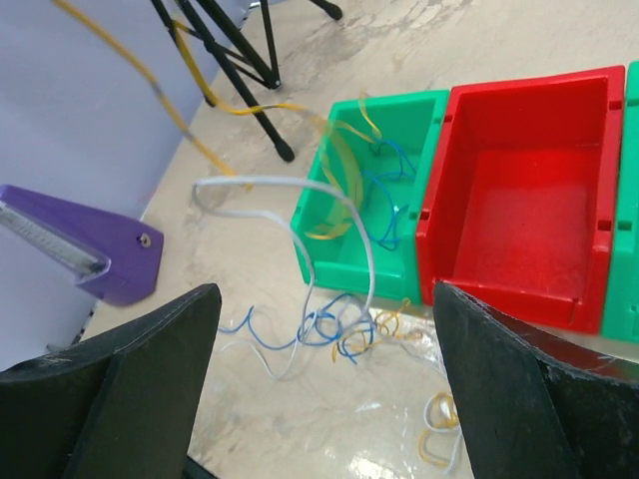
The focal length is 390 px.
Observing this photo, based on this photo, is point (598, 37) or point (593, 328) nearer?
point (593, 328)

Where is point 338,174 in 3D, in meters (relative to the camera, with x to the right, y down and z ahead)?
(0.012, -0.073, 0.401)

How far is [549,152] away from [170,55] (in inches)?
25.95

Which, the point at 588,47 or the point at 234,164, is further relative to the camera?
the point at 234,164

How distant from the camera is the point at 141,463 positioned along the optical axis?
88 mm

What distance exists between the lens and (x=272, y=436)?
0.372 metres

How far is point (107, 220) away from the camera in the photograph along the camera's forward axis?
0.526m

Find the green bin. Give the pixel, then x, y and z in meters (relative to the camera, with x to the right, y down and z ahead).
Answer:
[399, 101], at (0.066, -0.131, 0.356)

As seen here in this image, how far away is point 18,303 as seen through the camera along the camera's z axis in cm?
58.0

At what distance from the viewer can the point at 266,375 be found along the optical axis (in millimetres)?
403

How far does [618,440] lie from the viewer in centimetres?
5.6

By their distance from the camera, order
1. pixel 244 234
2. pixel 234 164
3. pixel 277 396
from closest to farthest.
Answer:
pixel 277 396 → pixel 244 234 → pixel 234 164

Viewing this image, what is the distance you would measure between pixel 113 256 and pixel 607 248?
1.740 ft

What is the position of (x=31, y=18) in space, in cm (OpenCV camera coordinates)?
(-41.5, -31.9, 54.6)

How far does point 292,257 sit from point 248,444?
0.197 meters

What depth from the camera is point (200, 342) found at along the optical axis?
12.7 cm

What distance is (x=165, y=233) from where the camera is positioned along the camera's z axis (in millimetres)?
597

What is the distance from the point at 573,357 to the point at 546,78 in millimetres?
283
